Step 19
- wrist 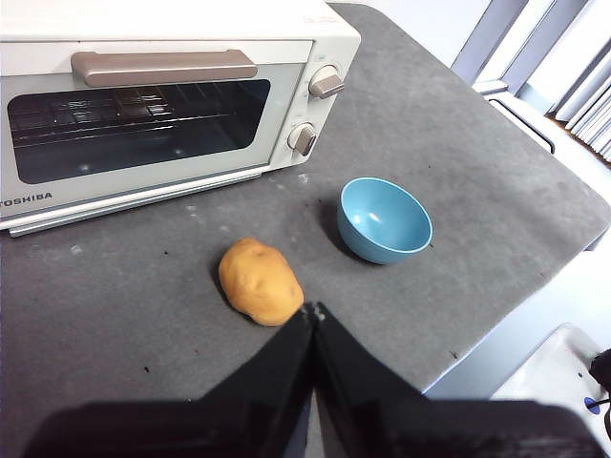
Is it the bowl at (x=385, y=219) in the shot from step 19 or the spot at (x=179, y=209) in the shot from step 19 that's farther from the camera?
The bowl at (x=385, y=219) in the shot from step 19.
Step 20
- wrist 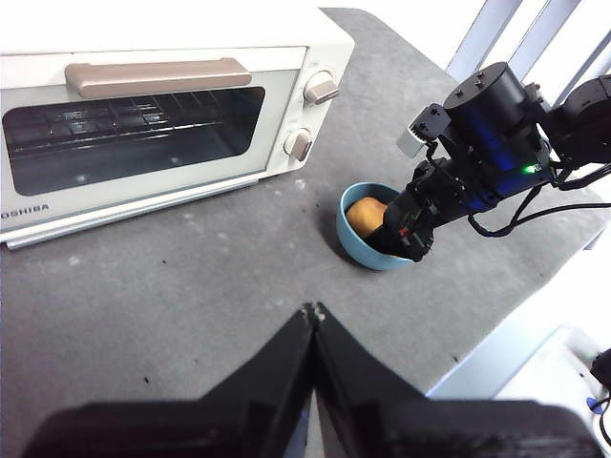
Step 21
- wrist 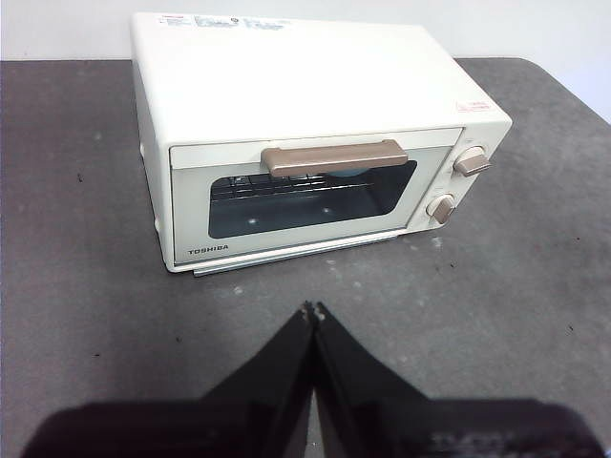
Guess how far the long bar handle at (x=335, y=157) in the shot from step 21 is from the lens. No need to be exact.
~38 cm.
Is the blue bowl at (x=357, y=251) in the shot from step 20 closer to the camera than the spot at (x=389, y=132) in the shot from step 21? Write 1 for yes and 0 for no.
0
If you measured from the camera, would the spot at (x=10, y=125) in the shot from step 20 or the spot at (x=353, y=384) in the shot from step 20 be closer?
The spot at (x=353, y=384) in the shot from step 20.
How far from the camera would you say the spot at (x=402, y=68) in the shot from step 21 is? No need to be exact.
~49 cm.
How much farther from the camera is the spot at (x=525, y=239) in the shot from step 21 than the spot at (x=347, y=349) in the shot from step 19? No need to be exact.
56 cm.
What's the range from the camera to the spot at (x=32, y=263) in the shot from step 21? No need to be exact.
~47 cm.
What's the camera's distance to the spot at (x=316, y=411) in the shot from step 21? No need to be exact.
~42 cm.
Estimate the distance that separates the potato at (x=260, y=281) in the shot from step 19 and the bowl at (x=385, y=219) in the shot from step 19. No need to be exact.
~23 cm.
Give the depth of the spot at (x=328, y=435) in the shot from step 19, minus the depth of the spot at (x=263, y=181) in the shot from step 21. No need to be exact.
-36 cm.
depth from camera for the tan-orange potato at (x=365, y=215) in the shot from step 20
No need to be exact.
~51 cm.
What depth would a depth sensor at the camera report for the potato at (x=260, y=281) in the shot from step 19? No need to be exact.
~40 cm.
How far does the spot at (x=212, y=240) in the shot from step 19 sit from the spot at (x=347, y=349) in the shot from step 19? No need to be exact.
~39 cm.
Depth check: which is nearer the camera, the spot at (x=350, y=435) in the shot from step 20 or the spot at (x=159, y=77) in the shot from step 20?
The spot at (x=350, y=435) in the shot from step 20.
